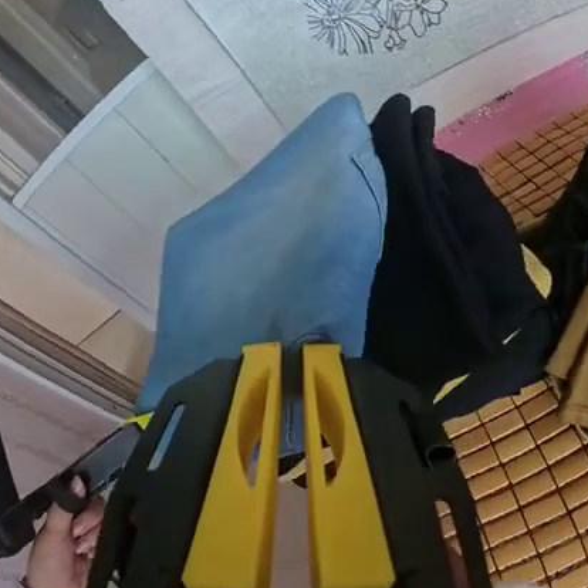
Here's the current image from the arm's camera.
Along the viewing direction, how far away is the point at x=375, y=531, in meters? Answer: 0.062 m
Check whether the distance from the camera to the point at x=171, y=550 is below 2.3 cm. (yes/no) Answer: no
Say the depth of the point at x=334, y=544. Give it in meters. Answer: 0.060 m
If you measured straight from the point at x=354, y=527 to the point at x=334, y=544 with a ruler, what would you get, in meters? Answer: 0.005 m
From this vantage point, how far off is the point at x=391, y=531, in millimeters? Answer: 62 mm
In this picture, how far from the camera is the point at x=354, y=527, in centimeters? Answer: 6.3 cm
